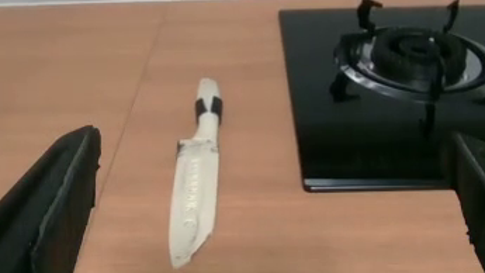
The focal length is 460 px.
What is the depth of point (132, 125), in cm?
50.2
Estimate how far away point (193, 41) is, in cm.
65.1
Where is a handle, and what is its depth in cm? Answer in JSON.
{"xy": [208, 104], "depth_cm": 50.3}
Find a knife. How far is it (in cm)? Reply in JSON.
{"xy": [193, 206], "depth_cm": 39.8}
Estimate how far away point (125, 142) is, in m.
0.480
